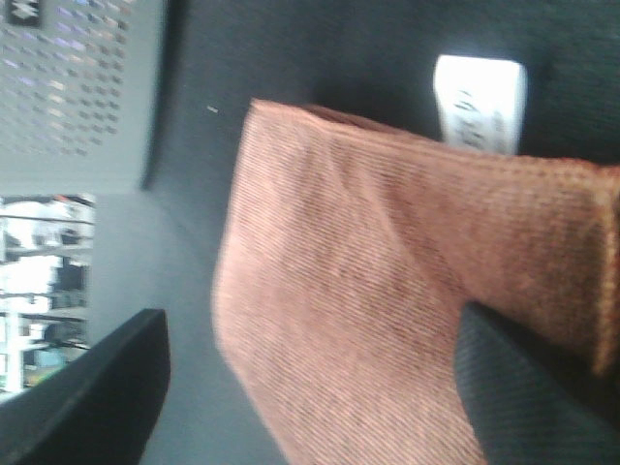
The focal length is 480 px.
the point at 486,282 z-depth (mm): 115
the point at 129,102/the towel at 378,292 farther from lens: point at 129,102
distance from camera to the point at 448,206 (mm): 121
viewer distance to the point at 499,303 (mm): 113
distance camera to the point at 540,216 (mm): 103
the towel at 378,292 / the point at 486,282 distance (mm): 36
